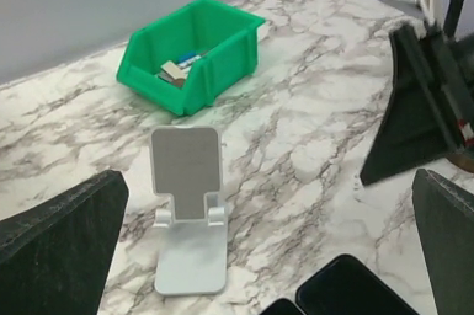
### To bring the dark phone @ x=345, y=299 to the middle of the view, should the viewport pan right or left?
right

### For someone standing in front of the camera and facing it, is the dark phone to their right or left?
left

